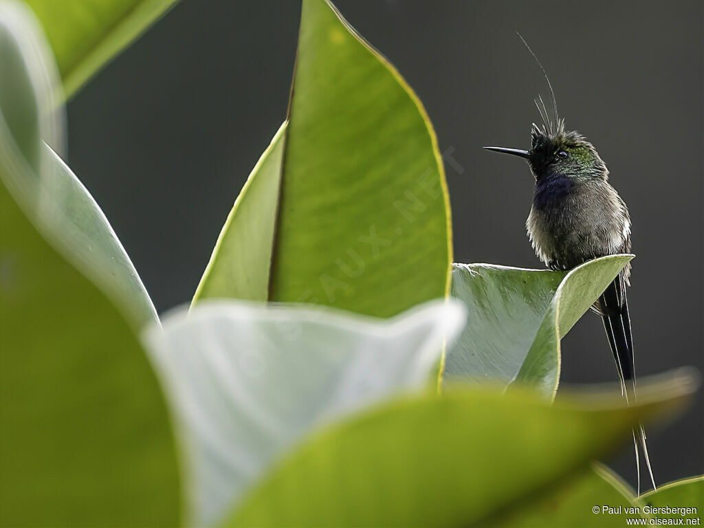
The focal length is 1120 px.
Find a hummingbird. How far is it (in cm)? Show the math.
Location: (582, 228)
Edge pixels: (519, 34), (652, 485)
Apparent span = √((652 − 519)² + (485 − 34)²) = 470 px
Real span ≈ 11.3 cm
Distance from the camera = focal length × real span ÷ apparent span = 1120 × 11.3 ÷ 470 = 26.9 cm
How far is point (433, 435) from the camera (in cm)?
11.3
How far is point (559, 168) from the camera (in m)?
0.284
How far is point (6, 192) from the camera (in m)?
0.110
